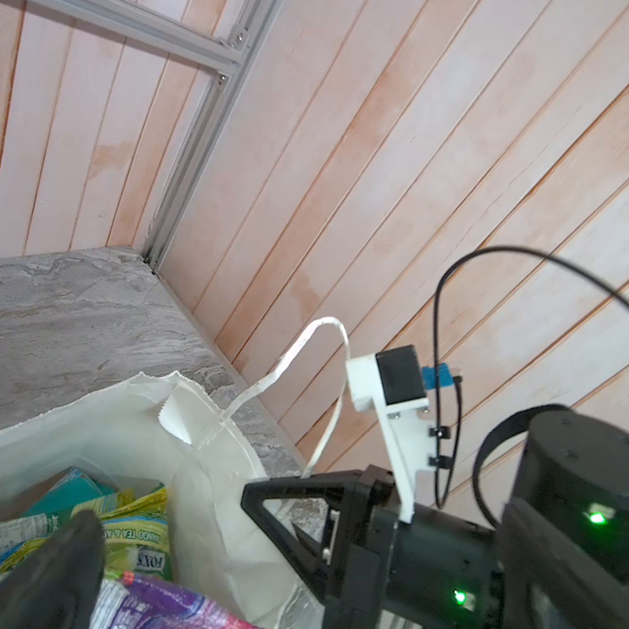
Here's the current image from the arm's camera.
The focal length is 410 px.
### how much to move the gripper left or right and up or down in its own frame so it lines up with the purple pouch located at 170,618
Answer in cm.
6.6 cm to the left / 14.0 cm down

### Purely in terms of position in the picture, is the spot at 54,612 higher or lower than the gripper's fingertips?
lower

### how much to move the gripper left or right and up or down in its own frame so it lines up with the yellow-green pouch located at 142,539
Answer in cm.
11.7 cm to the left / 20.1 cm down

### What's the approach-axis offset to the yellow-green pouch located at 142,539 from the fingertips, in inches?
5.1 in

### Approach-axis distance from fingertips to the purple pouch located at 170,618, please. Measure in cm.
5.1 cm

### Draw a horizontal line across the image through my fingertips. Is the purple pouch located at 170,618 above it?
no

